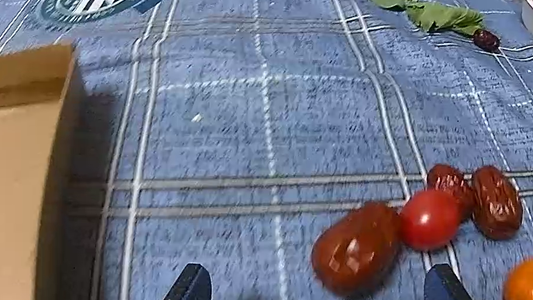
(1) Which is true of the large date compared with the blue cloth @ (233, 107): it is farther from the camera, or it is closer to the camera?
Options: closer | farther
Solution: closer
(2) The large date stays put; if you carried the blue cloth @ (233, 107) there, would you move it right or left across the image?
Options: left | right
Solution: right
(3) Is the large date narrow enough to grasp if the fingers open to 0.01 m?
Options: No | Yes
Solution: No
(4) In the image, should the blue cloth @ (233, 107) move up or down to reach the large date?
Options: down | up
Solution: down
